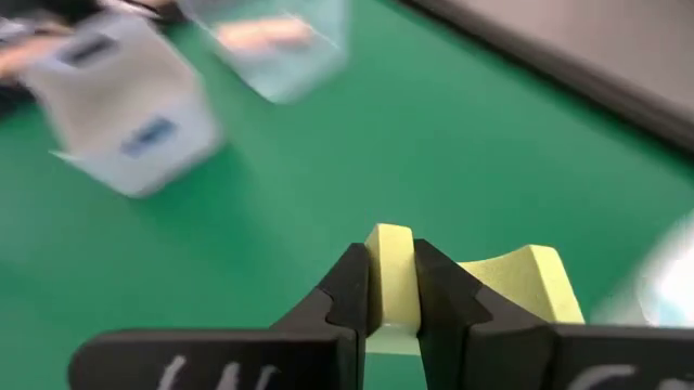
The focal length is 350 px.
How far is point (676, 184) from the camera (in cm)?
30.1
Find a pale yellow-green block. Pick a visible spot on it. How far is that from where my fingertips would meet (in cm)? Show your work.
Where the fingertips would meet: at (382, 256), depth ≈ 10.9 cm
Pale yellow-green block: at (388, 242), depth ≈ 9.5 cm
Forward = object depth - fingertip depth = 9.5 - 10.9 = -1.4 cm
Right of the fingertips ≈ 0.0 cm
Down from the fingertips ≈ -0.6 cm
Straight-line distance = √(forward² + right² + down²) = √((-1.4)² + 0.0² + (-0.6)²) = 1.5 cm
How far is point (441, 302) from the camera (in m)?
0.070
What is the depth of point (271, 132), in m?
0.388
